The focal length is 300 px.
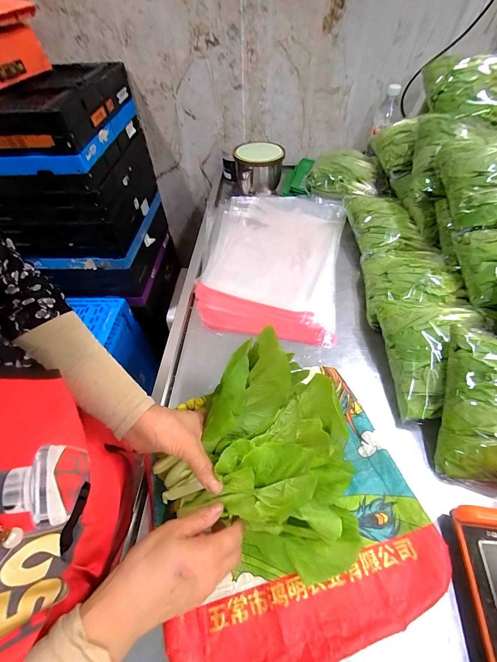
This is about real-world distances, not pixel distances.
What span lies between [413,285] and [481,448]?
290 mm

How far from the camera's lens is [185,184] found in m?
1.149

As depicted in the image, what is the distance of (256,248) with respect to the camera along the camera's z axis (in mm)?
750

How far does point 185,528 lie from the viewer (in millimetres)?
284

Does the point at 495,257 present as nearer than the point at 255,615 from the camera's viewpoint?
No

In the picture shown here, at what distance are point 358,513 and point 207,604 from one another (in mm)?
206

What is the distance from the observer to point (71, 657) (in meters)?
0.207

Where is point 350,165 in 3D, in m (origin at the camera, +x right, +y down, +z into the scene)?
(0.292, -0.474, 0.844)

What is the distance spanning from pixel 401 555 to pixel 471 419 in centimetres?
18.9

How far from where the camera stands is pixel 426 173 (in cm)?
64.8

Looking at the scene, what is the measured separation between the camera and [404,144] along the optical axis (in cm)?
75.5

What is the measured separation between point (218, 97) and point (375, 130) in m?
0.515

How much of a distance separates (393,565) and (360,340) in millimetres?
340

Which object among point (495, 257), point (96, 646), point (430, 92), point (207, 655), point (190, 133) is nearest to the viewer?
point (96, 646)

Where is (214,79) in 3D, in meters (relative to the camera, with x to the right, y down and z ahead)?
(-0.108, -0.787, 0.922)

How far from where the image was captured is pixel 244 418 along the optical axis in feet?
1.112

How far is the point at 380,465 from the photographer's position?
411 mm

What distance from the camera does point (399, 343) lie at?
1.580ft

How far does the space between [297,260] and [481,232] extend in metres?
0.356

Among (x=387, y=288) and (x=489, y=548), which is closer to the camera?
(x=489, y=548)

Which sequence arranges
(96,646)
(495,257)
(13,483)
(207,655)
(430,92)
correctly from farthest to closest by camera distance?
(430,92)
(495,257)
(207,655)
(96,646)
(13,483)

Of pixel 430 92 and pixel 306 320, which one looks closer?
pixel 306 320

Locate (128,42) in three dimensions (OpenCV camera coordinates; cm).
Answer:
(-34.5, -82.7, 84.6)
